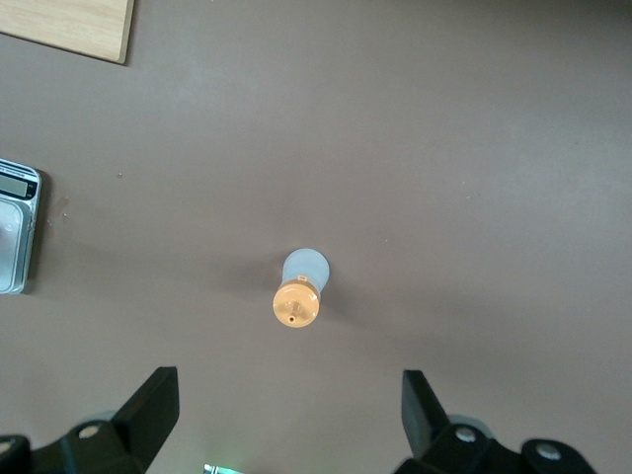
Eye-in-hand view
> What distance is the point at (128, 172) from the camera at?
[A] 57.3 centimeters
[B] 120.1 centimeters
A
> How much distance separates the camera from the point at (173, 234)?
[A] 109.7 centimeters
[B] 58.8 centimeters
B
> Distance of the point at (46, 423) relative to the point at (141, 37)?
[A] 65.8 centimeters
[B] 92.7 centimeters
A
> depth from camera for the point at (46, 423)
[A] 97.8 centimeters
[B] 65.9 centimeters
B
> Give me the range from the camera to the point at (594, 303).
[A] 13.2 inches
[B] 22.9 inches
B
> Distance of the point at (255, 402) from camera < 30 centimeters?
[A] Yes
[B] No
B
